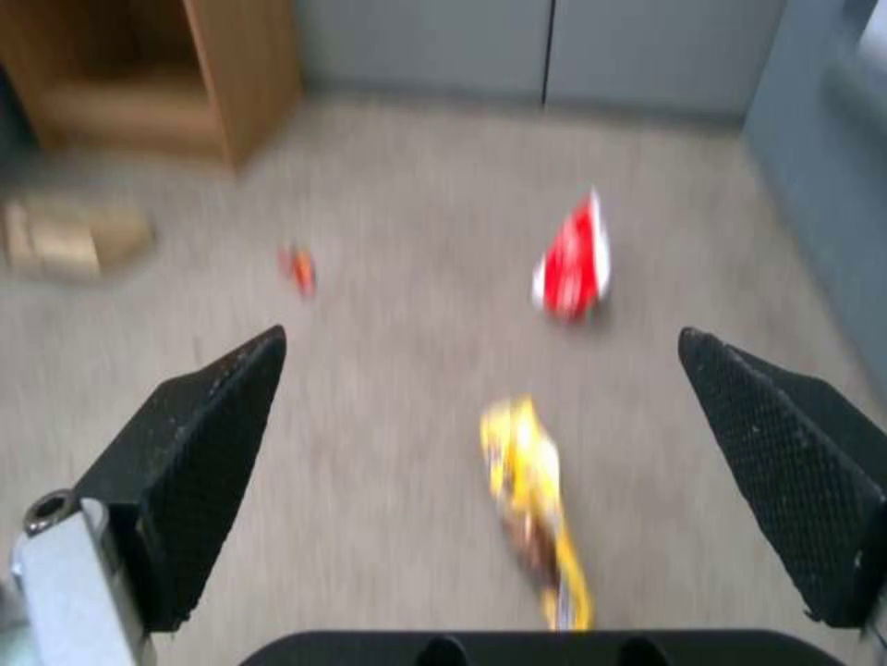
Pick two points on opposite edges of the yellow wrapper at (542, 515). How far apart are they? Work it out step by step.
Physical size ≈ 5.5 cm
Edge pixels: (505, 524), (564, 510)
Size in pixels = √((564 - 505)² + (524 - 510)²) = 61 px
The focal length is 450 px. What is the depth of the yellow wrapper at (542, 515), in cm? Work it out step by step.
Depth = focal length × physical size / size in pixels = 450 × 5.5 / 61 = 40.6 cm
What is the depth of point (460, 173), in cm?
82.4
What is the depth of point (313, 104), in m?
1.010
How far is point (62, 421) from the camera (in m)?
0.506
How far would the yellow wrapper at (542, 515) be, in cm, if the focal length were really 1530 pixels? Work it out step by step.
Depth = focal length × physical size / size in pixels = 1530 × 5.5 / 61 = 138.0 cm
